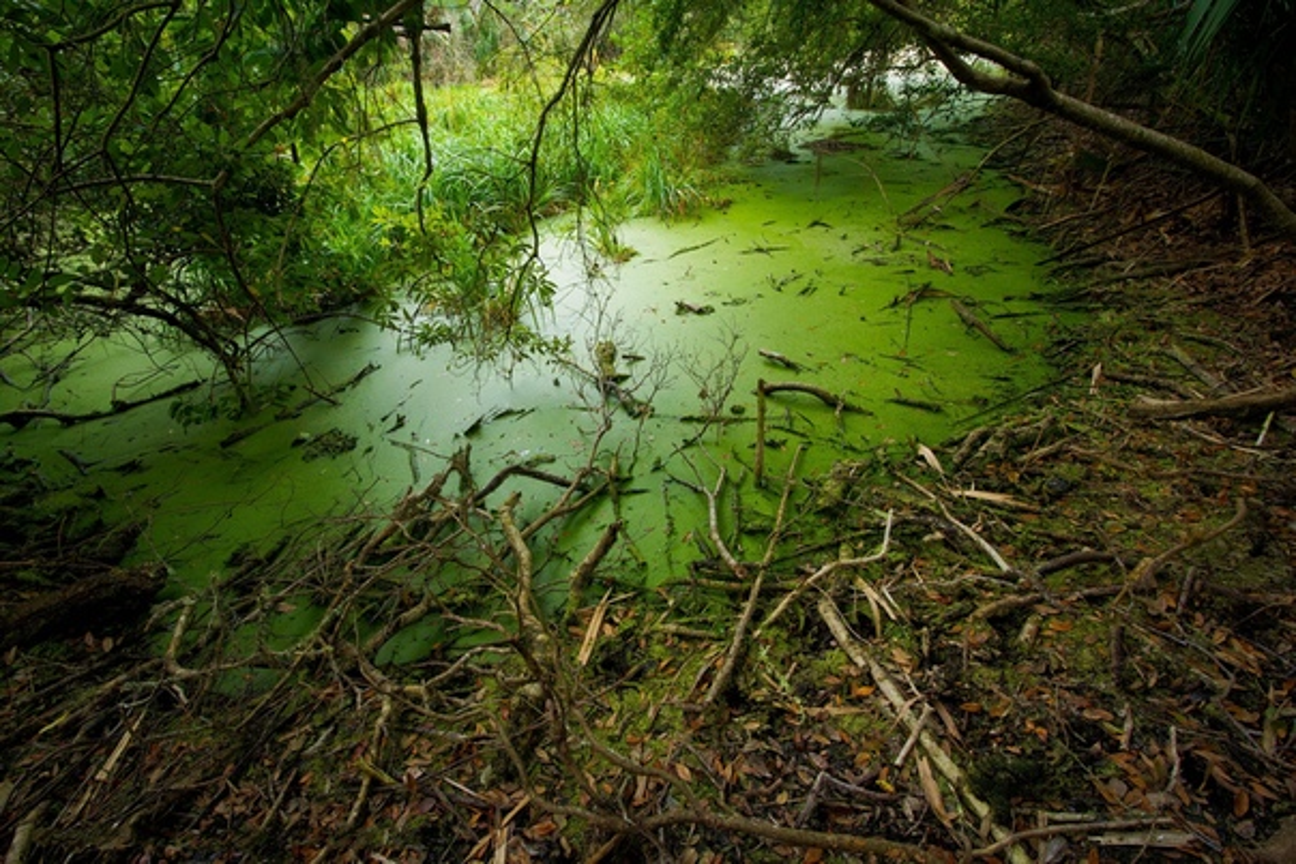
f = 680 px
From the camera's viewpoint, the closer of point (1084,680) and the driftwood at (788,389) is point (1084,680).
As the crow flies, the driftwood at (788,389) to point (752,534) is four feet.
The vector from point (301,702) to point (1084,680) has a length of ten feet.
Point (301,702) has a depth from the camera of ten feet.
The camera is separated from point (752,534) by eleven feet.
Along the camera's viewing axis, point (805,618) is ten feet out.
